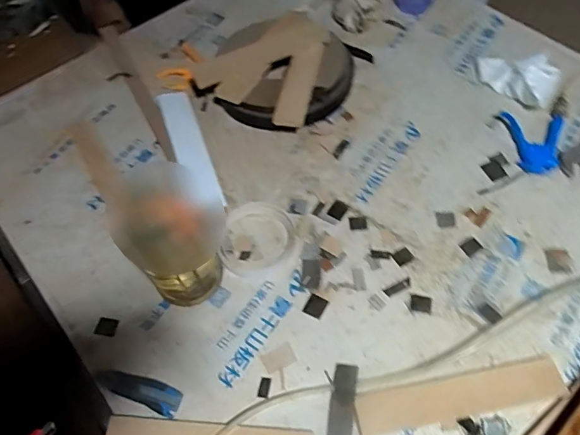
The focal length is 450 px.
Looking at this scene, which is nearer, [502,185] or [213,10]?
[502,185]

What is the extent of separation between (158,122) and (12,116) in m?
0.338

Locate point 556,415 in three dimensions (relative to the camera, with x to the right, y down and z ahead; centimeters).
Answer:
(37.4, 27.8, 61.3)

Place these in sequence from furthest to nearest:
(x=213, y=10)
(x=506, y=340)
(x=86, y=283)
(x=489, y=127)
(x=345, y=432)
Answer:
(x=213, y=10)
(x=489, y=127)
(x=86, y=283)
(x=506, y=340)
(x=345, y=432)

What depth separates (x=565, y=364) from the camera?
65.6cm

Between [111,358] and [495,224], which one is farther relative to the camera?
[495,224]

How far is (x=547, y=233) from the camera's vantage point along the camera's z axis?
78.3 centimetres

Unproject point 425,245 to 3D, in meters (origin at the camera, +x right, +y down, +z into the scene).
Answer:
(0.236, 0.049, 0.785)

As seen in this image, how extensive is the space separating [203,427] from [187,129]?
1.885 ft

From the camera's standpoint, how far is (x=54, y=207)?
0.868 meters

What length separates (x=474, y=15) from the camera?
1163 millimetres

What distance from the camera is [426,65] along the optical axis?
1045 millimetres

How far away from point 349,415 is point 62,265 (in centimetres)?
55.6

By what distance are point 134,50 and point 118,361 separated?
2.607ft

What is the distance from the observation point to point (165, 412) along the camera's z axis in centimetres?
64.3

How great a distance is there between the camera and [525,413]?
2.038ft

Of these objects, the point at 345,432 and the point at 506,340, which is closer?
the point at 345,432

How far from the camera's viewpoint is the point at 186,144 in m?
0.910

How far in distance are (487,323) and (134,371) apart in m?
0.557

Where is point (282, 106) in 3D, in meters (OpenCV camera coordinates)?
(-0.014, -0.213, 0.907)

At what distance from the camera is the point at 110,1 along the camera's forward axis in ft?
8.006

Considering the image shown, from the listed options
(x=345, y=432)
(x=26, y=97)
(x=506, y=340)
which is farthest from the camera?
(x=26, y=97)

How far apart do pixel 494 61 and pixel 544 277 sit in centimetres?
51.3
